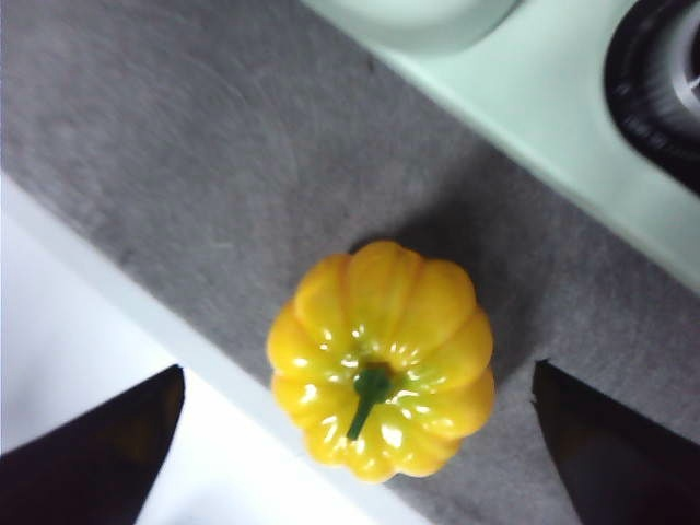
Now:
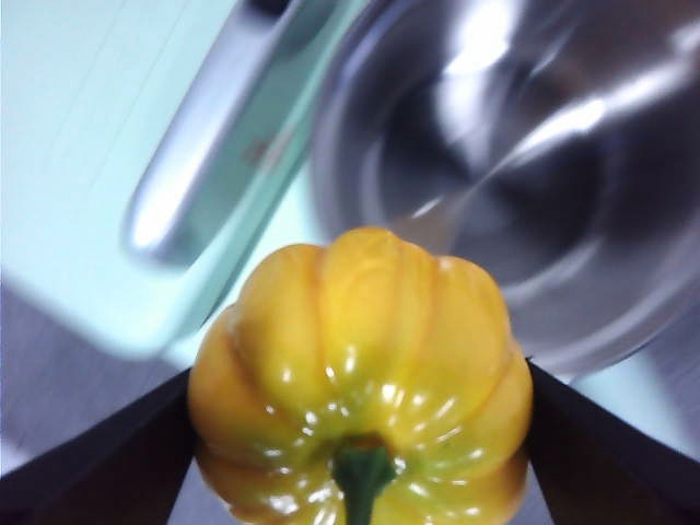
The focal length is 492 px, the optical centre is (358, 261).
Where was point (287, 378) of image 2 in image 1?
moved
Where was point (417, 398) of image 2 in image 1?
moved
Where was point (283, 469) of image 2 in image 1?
moved
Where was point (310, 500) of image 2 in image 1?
moved
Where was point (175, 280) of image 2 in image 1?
out of view
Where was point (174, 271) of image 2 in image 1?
out of view
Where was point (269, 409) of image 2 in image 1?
moved
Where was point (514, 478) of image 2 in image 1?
moved
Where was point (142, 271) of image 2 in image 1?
out of view
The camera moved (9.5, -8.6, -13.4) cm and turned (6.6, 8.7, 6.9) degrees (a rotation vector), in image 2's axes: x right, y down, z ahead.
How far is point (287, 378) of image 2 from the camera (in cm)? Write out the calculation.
Match in image 1: it moved, so can't triangulate
Depth by eye ≈ 9.6 cm
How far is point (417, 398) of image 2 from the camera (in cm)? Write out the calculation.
Match in image 1: it moved, so can't triangulate
Depth by eye ≈ 9.7 cm
